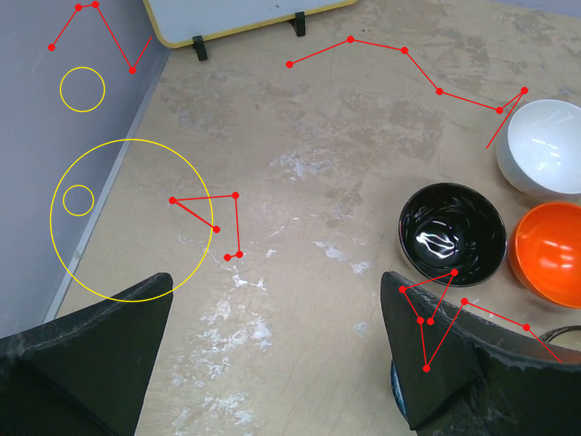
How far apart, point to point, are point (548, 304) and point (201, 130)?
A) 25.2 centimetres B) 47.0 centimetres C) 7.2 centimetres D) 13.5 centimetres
B) 47.0 centimetres
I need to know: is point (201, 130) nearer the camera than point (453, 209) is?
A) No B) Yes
A) No
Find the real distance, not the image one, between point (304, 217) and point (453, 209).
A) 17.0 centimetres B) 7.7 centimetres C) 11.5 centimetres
A) 17.0 centimetres
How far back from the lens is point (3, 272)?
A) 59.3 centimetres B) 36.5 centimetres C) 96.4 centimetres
B) 36.5 centimetres
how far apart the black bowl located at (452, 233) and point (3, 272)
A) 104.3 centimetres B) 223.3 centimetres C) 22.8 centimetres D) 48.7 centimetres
D) 48.7 centimetres
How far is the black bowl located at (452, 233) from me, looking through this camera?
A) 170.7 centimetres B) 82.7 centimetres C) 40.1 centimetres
C) 40.1 centimetres
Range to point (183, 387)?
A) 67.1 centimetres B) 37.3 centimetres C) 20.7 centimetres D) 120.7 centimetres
B) 37.3 centimetres
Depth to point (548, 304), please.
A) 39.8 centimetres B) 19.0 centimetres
A) 39.8 centimetres
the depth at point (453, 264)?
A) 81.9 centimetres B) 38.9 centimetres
B) 38.9 centimetres
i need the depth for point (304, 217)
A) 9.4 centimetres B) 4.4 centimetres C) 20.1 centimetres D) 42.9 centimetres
D) 42.9 centimetres
